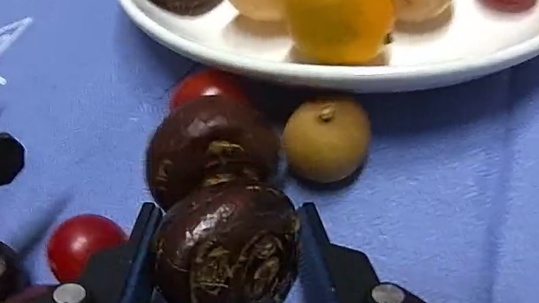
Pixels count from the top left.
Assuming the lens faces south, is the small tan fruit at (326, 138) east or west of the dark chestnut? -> west
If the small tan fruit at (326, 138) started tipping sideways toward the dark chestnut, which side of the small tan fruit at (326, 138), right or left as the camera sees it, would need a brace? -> left
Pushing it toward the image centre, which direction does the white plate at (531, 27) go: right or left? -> left
